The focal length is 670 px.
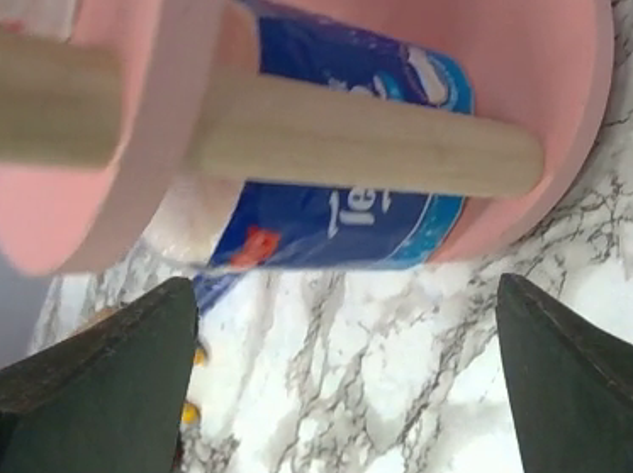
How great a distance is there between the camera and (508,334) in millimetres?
133

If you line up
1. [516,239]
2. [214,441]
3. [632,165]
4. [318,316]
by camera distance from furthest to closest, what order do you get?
1. [214,441]
2. [318,316]
3. [516,239]
4. [632,165]

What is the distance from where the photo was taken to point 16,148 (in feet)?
0.476

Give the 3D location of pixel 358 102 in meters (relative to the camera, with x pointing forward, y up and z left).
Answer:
(0.205, 0.042, -0.013)

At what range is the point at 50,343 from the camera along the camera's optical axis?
2.701ft

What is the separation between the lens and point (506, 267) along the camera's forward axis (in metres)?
0.302

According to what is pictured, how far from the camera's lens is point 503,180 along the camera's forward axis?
0.245 meters

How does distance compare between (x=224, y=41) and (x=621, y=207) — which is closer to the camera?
(x=224, y=41)

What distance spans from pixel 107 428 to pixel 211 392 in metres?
0.424

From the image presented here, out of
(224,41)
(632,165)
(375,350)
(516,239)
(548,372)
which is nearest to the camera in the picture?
(548,372)

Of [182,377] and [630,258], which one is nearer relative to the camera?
[182,377]

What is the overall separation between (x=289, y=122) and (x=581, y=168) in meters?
0.147

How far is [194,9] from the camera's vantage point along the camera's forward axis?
146 mm

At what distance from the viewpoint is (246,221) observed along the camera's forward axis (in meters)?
0.223

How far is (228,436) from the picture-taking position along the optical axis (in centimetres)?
49.4

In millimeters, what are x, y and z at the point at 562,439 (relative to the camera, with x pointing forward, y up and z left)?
(94, -29, -35)

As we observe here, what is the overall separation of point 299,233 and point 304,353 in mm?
200

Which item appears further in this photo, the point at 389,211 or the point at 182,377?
the point at 389,211

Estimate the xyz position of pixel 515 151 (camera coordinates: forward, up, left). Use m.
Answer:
(0.244, 0.032, -0.075)

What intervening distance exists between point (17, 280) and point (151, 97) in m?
0.733

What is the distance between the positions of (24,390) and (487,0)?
0.857ft

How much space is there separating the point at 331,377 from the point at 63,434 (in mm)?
321

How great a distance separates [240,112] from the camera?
176 mm
